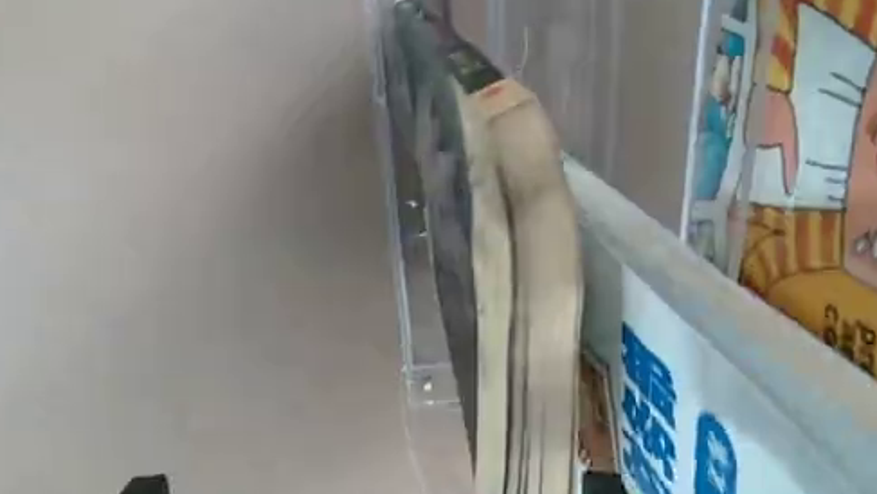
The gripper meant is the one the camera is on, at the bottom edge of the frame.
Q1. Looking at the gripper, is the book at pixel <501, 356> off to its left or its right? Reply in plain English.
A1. The book at pixel <501, 356> lies to the gripper's right.

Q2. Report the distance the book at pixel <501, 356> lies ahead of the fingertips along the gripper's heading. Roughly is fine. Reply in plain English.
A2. Counting only the direction the gripper points, the book at pixel <501, 356> is ahead of the jaw tips by 2 centimetres.

